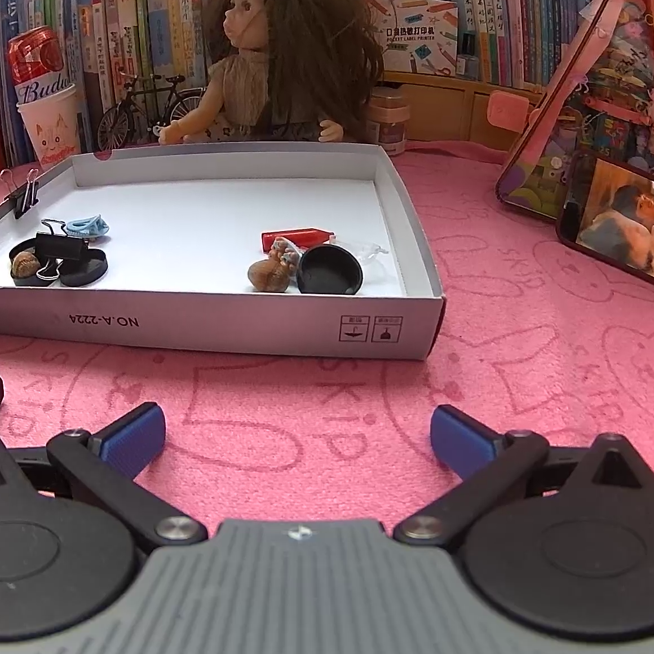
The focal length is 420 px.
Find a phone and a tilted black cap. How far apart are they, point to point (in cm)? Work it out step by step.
Phone: pixel (647, 235), depth ≈ 24.4 cm
Tilted black cap: pixel (328, 277), depth ≈ 21.9 cm
Offset in the image plane ≈ 26.1 cm
Depth offset = 24.4 - 21.9 = 2.5 cm
Distance = sqrt(offset in the image plane^2 + depth offset^2) = sqrt(26.1^2 + 2.5^2) = 26.2 cm
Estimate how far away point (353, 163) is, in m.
0.357
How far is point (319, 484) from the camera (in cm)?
14.2
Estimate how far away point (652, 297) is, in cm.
23.4
